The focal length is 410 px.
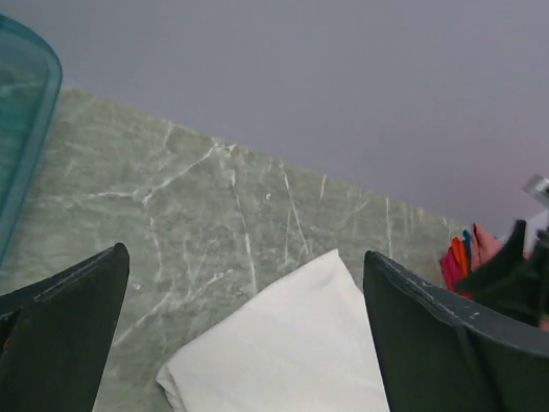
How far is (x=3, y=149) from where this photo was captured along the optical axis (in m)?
0.440

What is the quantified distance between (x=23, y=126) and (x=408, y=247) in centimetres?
62.4

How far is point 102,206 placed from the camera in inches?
18.39

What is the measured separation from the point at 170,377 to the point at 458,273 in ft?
1.776

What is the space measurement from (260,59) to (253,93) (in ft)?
0.178

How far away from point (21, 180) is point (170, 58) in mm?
268

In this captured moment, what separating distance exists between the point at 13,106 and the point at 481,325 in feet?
1.808

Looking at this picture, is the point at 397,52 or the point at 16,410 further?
the point at 397,52

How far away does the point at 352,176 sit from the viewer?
751 mm

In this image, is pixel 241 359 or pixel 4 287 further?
pixel 241 359

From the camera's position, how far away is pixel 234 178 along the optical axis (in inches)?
23.91

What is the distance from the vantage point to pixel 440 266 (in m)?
0.758

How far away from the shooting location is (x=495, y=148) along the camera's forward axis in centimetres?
72.6

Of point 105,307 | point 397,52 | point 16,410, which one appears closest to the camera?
point 16,410

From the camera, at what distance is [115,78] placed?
0.548 m

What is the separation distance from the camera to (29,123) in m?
0.476

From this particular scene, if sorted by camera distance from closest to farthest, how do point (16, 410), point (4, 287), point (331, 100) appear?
point (16, 410) → point (4, 287) → point (331, 100)

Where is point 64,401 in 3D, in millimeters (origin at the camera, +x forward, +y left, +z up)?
(101, 53, -50)

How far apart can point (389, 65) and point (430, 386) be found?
1.810ft

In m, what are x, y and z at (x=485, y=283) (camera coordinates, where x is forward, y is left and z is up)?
(0.522, -0.267, -0.098)

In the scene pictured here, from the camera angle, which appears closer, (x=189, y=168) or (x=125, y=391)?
(x=125, y=391)

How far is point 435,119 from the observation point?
66.1 cm

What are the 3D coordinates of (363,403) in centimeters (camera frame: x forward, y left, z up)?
(46.1, -10.1, -22.3)
